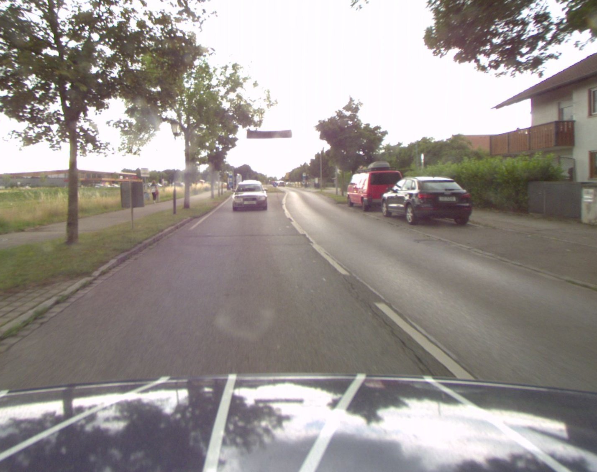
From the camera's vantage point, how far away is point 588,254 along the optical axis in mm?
9365

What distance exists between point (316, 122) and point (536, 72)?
18617mm

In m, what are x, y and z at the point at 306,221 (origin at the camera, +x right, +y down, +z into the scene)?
(0.17, -0.56, 14.88)

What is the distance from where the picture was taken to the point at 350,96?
2576 centimetres

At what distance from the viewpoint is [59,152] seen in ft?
29.5

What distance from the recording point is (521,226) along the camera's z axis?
46.6 ft

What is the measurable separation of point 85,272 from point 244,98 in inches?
554

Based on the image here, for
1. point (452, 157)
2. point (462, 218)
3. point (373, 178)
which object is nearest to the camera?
point (462, 218)

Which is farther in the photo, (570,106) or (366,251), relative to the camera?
(570,106)

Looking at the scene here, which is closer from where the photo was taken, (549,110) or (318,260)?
(318,260)

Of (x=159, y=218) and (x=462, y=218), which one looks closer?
(x=462, y=218)

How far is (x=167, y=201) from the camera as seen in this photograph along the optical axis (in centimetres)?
3009

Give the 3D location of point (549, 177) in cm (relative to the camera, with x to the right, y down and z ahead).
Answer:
(887, -225, 1553)

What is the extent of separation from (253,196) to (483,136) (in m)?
67.7

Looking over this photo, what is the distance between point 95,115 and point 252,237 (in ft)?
18.3

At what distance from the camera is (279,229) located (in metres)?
12.6

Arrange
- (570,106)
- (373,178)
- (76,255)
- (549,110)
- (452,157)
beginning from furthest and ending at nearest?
1. (452,157)
2. (549,110)
3. (570,106)
4. (373,178)
5. (76,255)

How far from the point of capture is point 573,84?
18.2 meters

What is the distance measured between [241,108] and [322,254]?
11.3 meters

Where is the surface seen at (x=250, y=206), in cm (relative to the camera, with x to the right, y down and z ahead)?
(-253, -147, 1885)

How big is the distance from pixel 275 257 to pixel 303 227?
5069 millimetres

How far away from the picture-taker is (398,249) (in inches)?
383

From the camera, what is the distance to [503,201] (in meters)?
17.1
